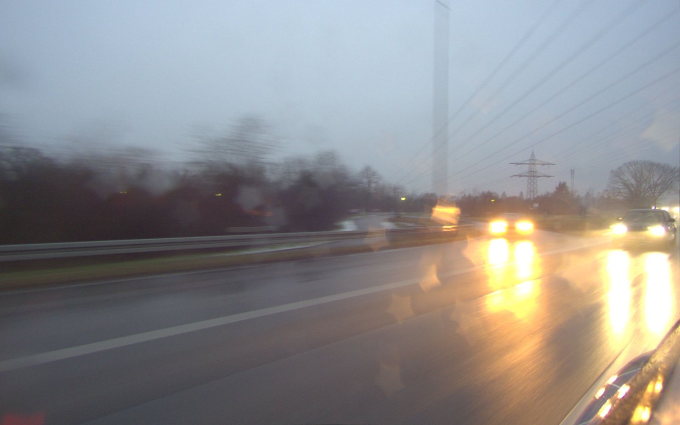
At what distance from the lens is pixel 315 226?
26.7 meters

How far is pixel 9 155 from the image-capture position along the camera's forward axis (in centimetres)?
1440

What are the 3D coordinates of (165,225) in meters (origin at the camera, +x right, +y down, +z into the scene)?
(-8.25, 0.81, 17.04)

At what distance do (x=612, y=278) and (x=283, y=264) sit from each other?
25.6 ft

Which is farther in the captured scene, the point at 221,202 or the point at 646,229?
the point at 221,202

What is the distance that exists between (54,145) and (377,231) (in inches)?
789

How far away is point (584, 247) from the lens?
14.2 meters

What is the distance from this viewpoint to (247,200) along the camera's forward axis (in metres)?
22.0

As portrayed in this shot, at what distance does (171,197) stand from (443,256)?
16433 millimetres

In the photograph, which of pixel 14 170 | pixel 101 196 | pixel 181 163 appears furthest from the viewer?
pixel 181 163

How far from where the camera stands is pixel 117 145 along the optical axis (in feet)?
63.5

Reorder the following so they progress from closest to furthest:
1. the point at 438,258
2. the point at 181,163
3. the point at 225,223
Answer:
the point at 438,258
the point at 225,223
the point at 181,163

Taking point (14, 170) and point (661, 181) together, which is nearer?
point (14, 170)

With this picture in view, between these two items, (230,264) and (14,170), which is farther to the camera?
(14,170)

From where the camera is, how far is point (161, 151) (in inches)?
751

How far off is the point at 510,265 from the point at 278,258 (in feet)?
21.4

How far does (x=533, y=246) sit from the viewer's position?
14.8m

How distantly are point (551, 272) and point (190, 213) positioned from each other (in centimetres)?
1666

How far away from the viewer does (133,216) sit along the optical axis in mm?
16379

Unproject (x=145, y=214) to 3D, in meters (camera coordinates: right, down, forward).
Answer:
(-8.80, 0.28, 16.25)

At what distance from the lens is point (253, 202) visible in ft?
79.5

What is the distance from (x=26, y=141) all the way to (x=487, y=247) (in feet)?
74.5

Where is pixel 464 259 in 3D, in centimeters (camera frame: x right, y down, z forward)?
(402, 151, 1095)
